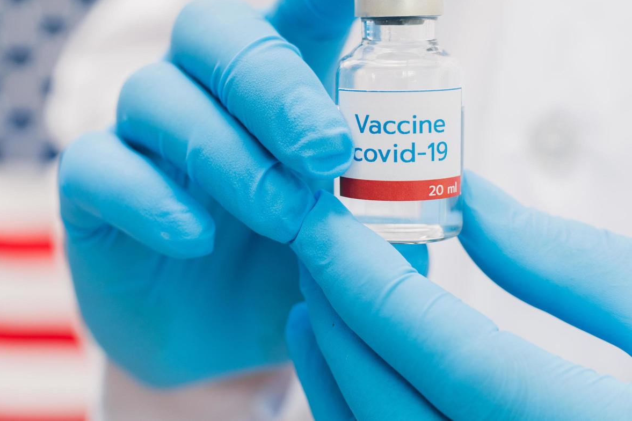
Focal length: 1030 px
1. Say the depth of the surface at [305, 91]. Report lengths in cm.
About 22.2 centimetres.
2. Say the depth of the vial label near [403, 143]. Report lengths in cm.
About 21.2 centimetres.
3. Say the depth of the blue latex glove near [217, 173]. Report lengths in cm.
About 22.9 centimetres.
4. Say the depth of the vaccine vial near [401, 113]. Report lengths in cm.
About 21.0 centimetres.
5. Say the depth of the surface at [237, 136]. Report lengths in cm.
About 23.2 centimetres.
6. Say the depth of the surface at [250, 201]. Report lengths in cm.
About 22.4 centimetres.
